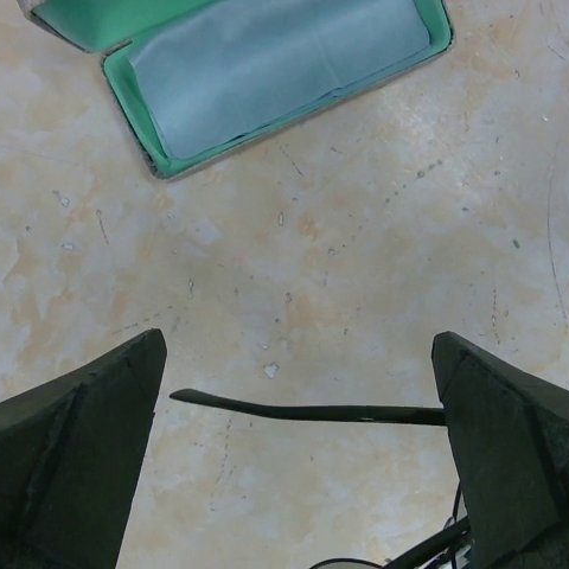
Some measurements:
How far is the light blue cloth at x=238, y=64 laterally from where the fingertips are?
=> Left: 3.0 centimetres.
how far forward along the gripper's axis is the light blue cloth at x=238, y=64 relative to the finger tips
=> 14.4 centimetres.
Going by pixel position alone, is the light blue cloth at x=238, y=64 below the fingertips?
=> No.
